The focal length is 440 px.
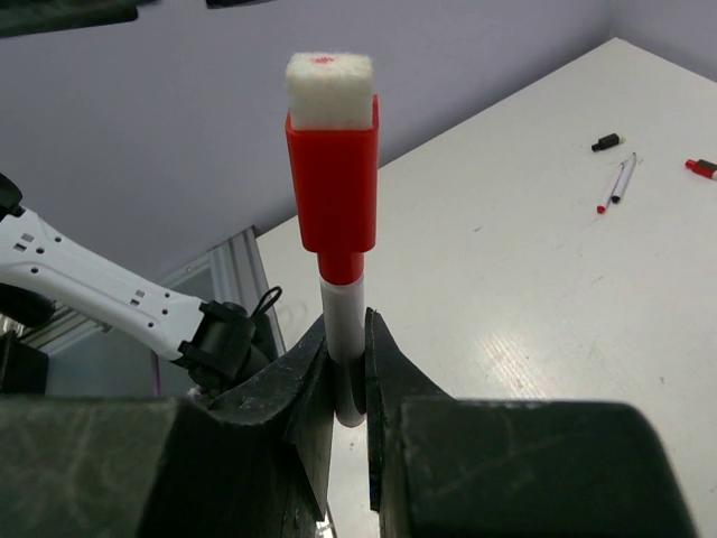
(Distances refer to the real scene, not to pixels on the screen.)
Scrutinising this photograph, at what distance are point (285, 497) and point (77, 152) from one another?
685 millimetres

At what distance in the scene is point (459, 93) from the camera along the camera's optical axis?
0.740 m

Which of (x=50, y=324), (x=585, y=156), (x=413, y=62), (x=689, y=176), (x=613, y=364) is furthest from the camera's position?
(x=50, y=324)

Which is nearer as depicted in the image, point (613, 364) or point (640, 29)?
point (613, 364)

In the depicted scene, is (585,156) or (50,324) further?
(50,324)

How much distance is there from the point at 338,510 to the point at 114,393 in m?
0.424

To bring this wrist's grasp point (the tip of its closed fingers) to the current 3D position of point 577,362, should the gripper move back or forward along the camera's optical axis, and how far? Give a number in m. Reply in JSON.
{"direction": "forward", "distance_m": 0.309}

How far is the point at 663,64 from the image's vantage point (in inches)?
25.87

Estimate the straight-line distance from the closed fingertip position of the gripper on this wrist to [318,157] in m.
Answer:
0.092

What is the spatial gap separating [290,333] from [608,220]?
1.442 ft

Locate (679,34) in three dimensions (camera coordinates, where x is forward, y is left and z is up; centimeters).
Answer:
(63.7, -45.7, 34.0)

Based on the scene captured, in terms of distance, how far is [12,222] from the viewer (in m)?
0.388

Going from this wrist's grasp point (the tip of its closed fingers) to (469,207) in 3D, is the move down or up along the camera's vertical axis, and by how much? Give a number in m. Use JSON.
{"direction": "up", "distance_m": 0.102}

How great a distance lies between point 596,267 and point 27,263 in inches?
23.01

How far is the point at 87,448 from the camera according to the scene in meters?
0.032

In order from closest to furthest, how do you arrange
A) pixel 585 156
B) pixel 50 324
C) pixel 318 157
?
pixel 318 157, pixel 585 156, pixel 50 324

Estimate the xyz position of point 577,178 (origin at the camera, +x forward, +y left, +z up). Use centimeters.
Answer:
(59.3, -28.4, 11.9)

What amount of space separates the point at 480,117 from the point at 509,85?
8.9cm

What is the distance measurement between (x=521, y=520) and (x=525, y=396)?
47.0 centimetres

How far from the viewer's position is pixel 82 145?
591 millimetres

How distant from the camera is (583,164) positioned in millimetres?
603

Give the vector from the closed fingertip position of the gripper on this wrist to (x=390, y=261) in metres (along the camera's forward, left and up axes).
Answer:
(0.477, -0.038, 0.025)

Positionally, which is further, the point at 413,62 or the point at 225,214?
the point at 225,214

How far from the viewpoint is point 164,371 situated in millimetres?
662

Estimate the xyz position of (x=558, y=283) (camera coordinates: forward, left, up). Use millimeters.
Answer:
(517, -225, -19)

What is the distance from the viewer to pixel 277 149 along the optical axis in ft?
2.280

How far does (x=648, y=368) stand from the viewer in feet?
1.414
